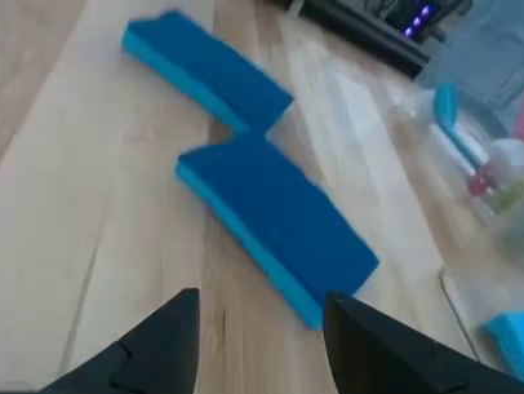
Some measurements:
Give the lateral move that would center the gripper on the table sponges at x=280, y=221.
=> 1.9 cm to the right
Depth estimate for the table sponges at x=280, y=221, please.
=> 21.1 cm
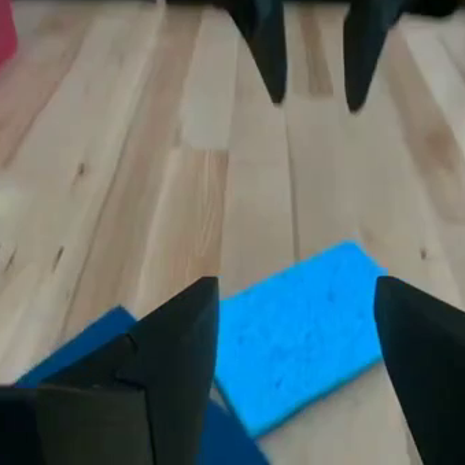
Depth estimate for the light sponge at x=298, y=331, please.
=> 21.0 cm
